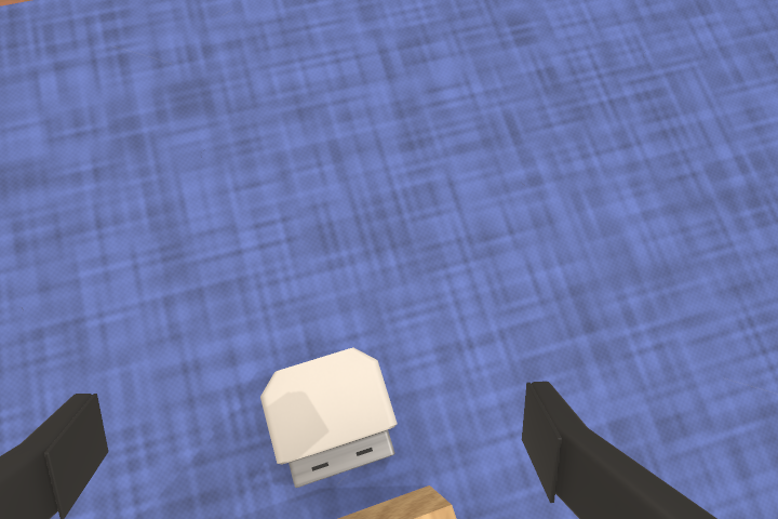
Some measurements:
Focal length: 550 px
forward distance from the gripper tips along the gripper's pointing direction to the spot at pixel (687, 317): 7.3 centimeters
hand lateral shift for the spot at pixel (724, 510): 12.5 centimeters to the right
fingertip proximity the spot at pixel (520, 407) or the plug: the plug
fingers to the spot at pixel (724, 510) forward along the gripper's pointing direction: 3.8 centimeters
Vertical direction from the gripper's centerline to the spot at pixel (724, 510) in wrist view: down
